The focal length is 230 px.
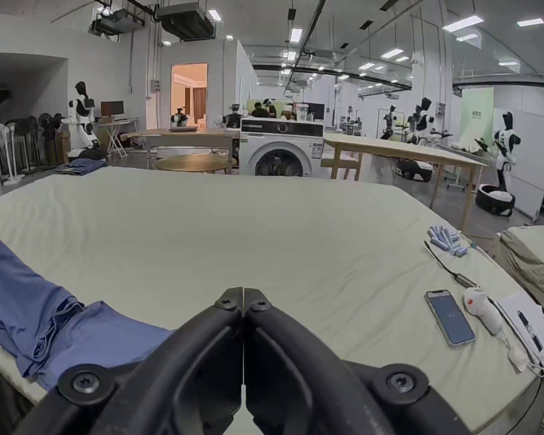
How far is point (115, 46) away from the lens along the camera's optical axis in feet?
12.382

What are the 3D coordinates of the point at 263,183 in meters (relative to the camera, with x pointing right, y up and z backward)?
(-0.040, 0.159, -1.045)

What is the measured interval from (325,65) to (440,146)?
5.175 meters

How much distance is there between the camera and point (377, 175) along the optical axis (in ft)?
13.322

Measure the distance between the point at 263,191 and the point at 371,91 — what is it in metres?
7.482

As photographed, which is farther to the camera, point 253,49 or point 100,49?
point 253,49

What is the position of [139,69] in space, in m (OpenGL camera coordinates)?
(-3.471, 3.904, -4.458)

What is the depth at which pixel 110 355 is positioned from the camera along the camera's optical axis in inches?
8.39

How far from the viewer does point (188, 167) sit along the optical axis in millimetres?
1784

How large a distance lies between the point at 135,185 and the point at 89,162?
0.551 m

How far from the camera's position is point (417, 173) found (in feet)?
11.880

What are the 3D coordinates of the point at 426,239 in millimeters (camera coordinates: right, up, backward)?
(496, -83, -627)

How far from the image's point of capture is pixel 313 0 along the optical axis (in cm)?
464.8

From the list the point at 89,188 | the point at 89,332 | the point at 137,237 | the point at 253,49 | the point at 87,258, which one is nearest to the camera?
the point at 89,332

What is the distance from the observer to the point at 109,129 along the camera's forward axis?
146.12 inches

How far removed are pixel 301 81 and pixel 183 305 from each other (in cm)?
775.7

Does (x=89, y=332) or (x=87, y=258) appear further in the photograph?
(x=87, y=258)

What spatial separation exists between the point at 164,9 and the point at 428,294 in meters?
6.322

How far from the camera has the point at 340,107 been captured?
21.924ft

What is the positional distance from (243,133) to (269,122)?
0.194 meters

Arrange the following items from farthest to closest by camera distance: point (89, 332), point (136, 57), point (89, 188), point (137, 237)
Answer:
point (136, 57)
point (89, 188)
point (137, 237)
point (89, 332)

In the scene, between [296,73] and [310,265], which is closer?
[310,265]

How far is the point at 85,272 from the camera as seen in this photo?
13.92 inches
